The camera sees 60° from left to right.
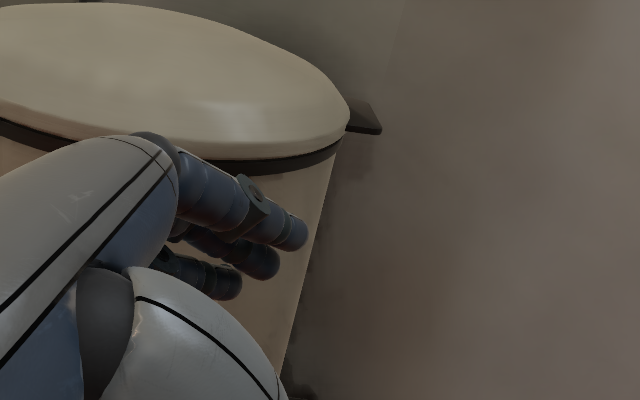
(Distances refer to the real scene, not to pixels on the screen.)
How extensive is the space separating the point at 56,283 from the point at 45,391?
14 millimetres

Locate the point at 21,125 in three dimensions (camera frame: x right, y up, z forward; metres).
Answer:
(-0.140, 0.035, 0.258)

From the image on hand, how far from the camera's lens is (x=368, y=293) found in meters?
0.52

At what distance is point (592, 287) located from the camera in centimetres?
41.7

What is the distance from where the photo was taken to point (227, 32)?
0.36 meters

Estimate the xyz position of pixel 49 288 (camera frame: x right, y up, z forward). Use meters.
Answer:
(-0.035, -0.011, 0.071)

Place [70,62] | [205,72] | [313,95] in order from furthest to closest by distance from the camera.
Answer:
[313,95] > [205,72] > [70,62]

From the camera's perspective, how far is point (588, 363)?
43.3 centimetres

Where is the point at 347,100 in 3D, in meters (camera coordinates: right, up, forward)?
(0.020, 0.073, 0.404)

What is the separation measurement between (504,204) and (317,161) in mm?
185

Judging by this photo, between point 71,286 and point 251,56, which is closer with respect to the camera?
point 71,286

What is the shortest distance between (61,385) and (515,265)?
1.376ft

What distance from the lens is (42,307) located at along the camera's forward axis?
6.9cm

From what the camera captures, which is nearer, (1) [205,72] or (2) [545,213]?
(1) [205,72]

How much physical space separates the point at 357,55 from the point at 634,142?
21.6 centimetres

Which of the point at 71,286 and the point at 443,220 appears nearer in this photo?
the point at 71,286

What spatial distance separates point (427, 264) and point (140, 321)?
0.42 m

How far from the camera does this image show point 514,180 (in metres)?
0.42

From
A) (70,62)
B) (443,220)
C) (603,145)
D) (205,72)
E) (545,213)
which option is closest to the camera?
(70,62)

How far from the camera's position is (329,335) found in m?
0.55

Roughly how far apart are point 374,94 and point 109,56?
9.36 inches

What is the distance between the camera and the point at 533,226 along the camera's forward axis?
0.43 m

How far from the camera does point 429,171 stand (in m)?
0.45
